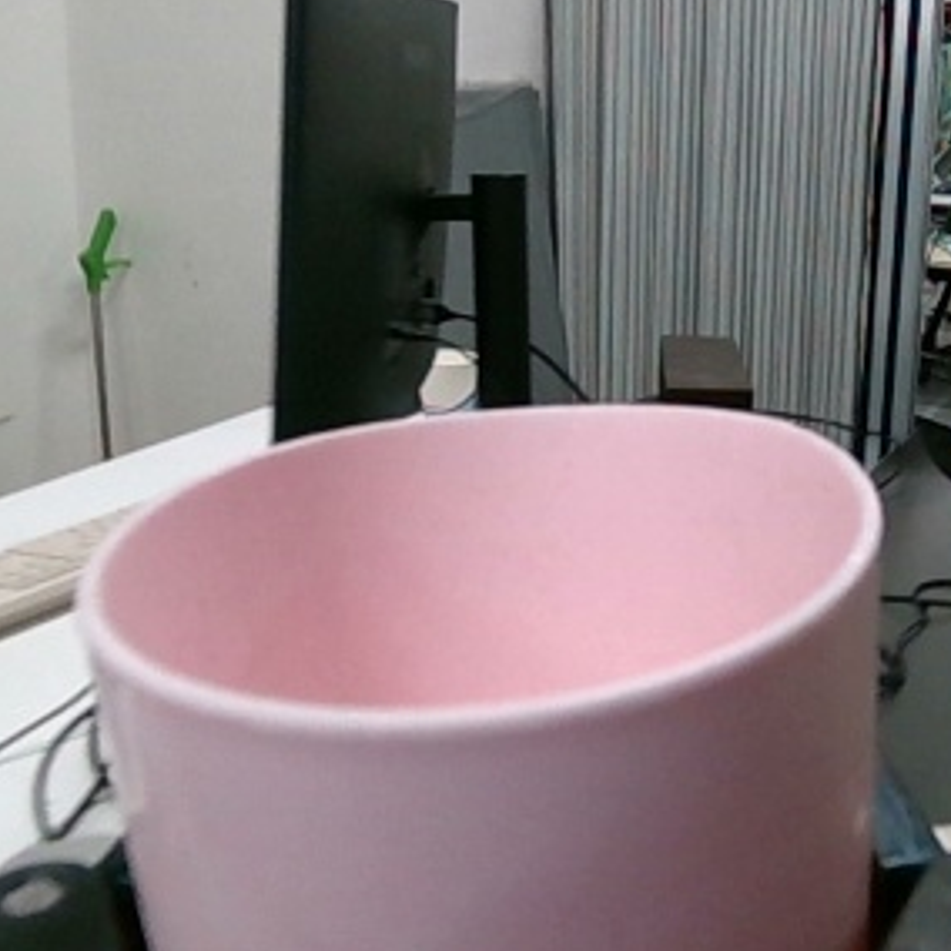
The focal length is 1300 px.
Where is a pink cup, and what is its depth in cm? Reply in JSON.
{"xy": [614, 805], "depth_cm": 8.6}
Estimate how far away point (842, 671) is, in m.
0.099
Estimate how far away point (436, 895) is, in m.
0.085
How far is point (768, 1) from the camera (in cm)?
246.8
